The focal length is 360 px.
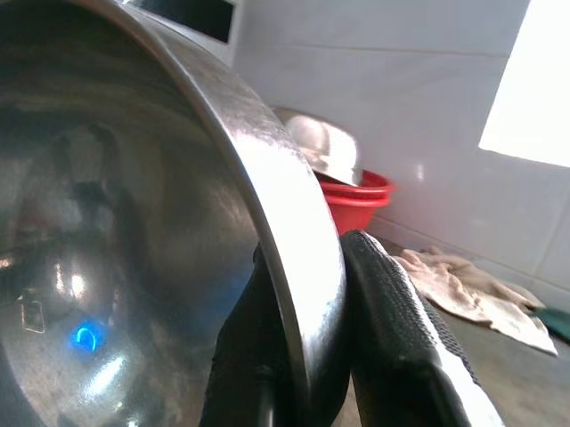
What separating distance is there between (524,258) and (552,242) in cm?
4.1

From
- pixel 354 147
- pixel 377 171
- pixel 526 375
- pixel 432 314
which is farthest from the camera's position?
pixel 377 171

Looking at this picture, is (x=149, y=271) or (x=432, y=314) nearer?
(x=432, y=314)

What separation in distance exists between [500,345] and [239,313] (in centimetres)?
40.8

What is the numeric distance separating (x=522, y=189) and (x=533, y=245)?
82mm

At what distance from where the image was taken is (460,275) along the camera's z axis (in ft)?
1.765

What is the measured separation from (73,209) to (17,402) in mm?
74

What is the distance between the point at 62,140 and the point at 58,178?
1.6cm

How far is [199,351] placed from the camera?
132mm

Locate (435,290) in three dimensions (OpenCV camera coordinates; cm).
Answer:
(19.1, 10.5, 47.0)

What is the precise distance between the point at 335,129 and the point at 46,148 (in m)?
0.405

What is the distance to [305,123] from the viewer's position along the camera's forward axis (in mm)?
493

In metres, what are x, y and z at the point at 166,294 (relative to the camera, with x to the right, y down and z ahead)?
(-0.046, 0.033, 0.139)

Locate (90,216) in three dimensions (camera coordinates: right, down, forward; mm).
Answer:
(-79, 3, 144)

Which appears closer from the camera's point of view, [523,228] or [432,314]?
[432,314]

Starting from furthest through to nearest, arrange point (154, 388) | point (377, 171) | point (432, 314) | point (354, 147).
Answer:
point (377, 171), point (354, 147), point (154, 388), point (432, 314)

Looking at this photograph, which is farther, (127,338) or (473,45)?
(473,45)

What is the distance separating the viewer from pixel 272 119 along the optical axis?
0.075 metres

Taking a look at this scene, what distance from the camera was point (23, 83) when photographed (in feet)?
0.392

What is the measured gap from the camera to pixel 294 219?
0.202ft

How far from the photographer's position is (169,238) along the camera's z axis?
13.4 centimetres

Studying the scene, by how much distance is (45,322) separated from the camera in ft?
0.473

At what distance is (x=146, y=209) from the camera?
136mm
